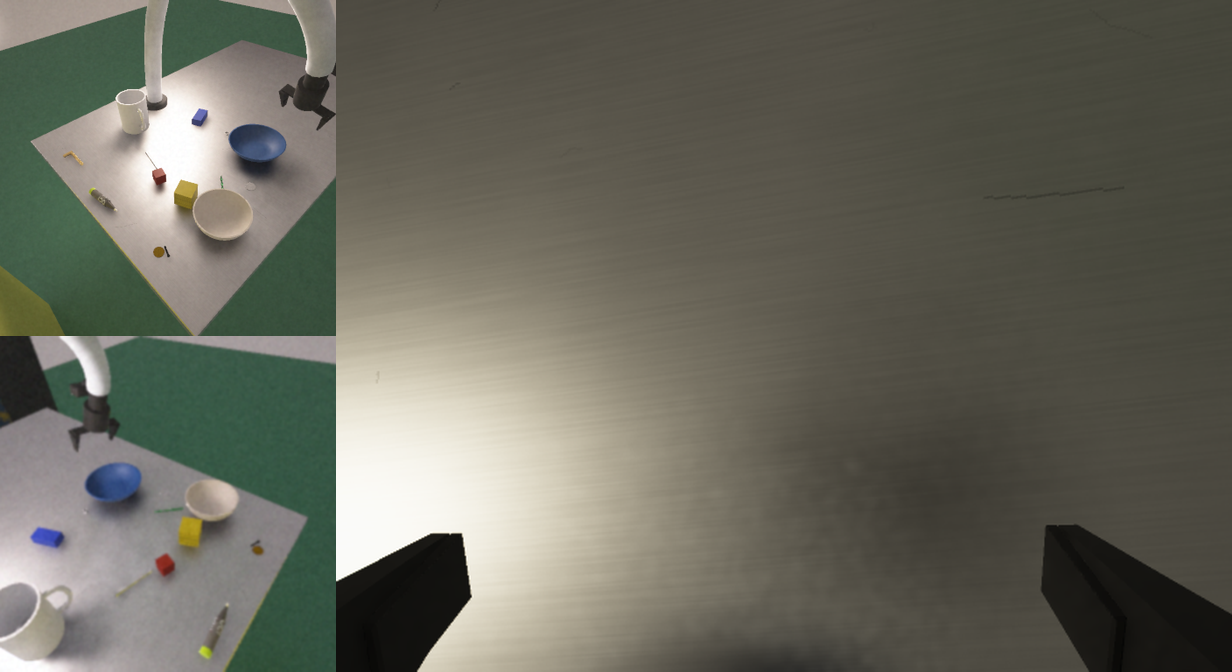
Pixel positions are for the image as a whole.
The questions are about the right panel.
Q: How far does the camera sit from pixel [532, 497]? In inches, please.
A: 8.6 inches
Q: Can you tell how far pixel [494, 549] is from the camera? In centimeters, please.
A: 21.8 centimeters
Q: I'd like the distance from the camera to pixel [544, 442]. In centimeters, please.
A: 21.9 centimeters
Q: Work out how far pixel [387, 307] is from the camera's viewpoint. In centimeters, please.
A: 23.5 centimeters
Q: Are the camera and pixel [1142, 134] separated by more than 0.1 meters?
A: yep
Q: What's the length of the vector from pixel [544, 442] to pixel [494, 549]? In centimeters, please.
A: 3.8 centimeters
